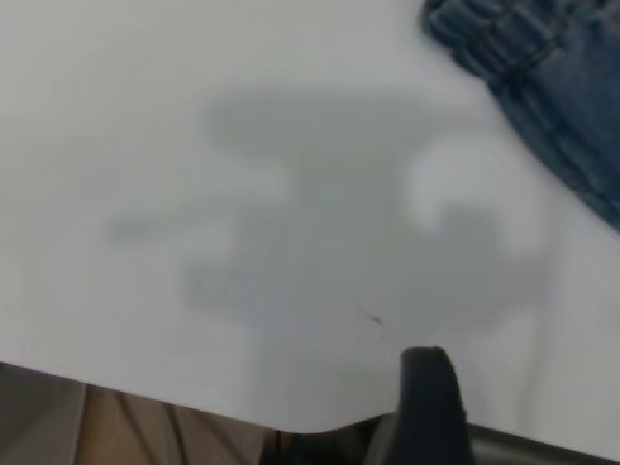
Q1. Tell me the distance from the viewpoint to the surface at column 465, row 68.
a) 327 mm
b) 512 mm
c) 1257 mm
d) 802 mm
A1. a

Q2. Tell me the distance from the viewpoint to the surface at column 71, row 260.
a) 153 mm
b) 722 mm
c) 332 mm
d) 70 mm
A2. c

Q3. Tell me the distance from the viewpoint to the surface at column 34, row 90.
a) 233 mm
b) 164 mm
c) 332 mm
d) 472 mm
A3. c

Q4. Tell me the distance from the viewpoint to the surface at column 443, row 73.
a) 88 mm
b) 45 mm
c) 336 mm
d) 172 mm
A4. c

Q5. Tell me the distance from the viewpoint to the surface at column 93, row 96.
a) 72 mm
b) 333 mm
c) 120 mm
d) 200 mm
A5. b

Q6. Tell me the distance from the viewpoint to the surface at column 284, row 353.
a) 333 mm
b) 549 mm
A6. a

